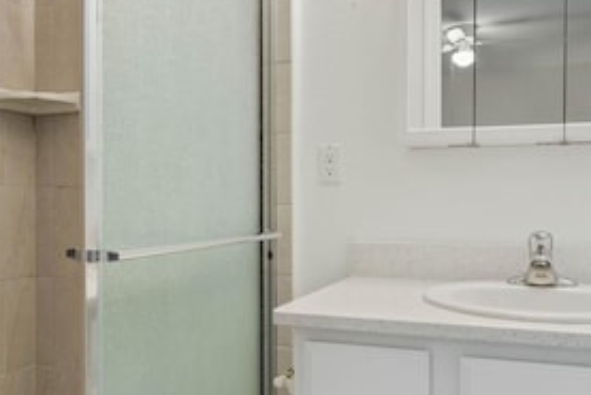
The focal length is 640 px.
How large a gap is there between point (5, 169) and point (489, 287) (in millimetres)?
1530

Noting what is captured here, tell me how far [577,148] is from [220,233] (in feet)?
3.00

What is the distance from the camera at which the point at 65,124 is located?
2140 millimetres

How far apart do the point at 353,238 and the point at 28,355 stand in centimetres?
120

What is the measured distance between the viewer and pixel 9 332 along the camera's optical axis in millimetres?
2076

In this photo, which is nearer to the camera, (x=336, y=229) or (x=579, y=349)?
(x=579, y=349)

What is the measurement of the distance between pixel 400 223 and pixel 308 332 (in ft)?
1.84

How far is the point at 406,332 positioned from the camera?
3.99 ft

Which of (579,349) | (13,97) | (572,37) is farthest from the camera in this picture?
(13,97)

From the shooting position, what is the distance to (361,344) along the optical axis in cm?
126

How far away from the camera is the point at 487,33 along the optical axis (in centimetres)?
165

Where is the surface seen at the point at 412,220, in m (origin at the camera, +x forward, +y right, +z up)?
(1.75, 0.32, -0.06)

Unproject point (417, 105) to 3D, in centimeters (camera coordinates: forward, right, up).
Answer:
(171, 32, 25)

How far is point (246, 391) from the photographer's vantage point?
1.71 meters

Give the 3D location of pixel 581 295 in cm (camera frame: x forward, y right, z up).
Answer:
(148, 65, -22)

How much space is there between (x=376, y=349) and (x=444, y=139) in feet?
2.17

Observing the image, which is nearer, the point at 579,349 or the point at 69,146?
the point at 579,349

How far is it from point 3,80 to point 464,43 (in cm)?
145

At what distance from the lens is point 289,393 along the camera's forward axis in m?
1.83

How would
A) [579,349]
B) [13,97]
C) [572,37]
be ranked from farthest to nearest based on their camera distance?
[13,97], [572,37], [579,349]

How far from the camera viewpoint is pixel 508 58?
1638 millimetres

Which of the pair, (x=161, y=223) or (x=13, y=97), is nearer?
(x=161, y=223)

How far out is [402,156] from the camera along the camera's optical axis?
175cm
